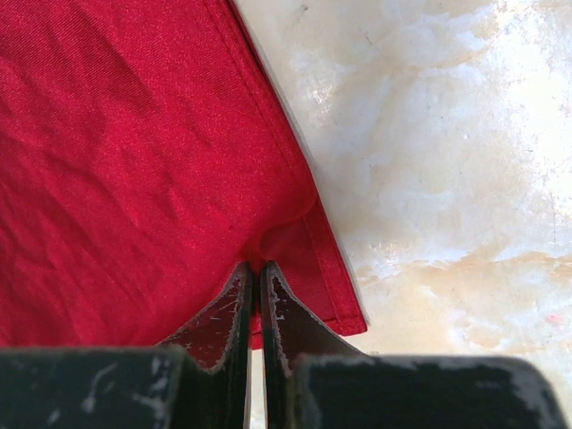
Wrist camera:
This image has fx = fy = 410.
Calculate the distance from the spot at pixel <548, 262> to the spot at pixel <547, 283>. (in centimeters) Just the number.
0.8

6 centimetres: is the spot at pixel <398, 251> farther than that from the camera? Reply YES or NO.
YES

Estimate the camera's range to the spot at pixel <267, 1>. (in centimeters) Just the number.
12.3

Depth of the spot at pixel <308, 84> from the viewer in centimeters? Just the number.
13.1

